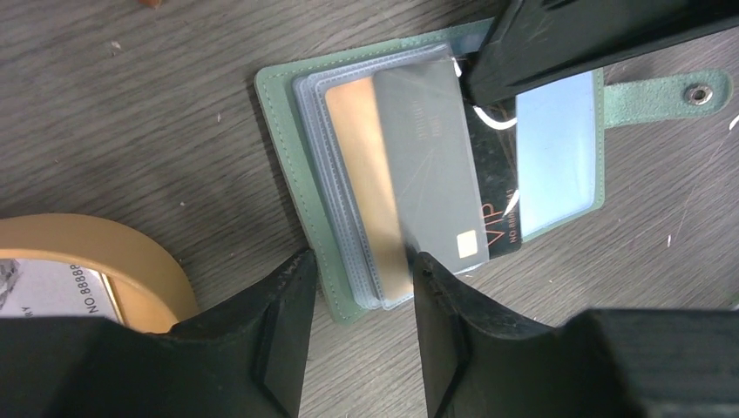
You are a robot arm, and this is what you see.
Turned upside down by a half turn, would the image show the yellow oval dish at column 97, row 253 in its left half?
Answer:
No
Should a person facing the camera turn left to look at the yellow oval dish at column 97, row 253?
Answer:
No
